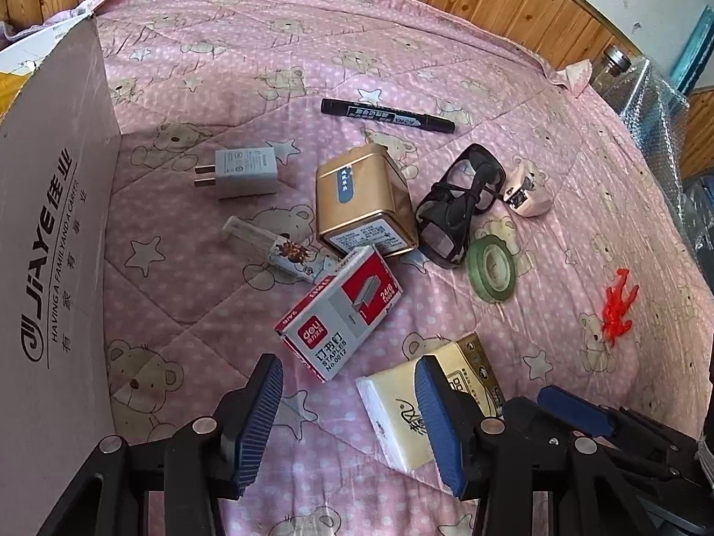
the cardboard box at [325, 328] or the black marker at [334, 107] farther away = the black marker
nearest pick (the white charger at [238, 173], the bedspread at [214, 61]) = the white charger
